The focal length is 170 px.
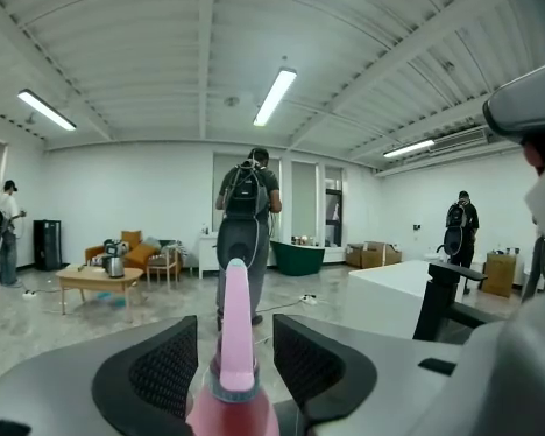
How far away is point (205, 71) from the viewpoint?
1.55 metres

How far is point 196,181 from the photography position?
10.854ft

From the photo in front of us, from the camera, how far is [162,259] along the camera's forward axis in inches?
93.74

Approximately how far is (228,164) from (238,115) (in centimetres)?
110.4

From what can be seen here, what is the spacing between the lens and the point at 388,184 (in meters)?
5.06

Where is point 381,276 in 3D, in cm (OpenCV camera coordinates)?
(94.1, 48.1, 138.5)

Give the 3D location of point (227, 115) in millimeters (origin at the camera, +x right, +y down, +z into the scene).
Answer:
(-733, -1825, 2820)

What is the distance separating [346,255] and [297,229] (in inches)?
59.44

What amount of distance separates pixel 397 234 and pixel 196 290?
5444 mm

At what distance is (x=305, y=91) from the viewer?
2.28 meters

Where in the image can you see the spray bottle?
(233, 424)

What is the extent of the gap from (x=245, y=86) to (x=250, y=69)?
1.104 feet

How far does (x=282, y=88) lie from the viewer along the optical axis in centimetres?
180.5

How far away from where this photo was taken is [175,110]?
2.40 metres

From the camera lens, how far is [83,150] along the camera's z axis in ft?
7.57

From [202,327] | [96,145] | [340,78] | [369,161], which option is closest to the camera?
[202,327]

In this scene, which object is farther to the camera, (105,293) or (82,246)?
(82,246)

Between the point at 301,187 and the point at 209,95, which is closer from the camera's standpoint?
the point at 209,95
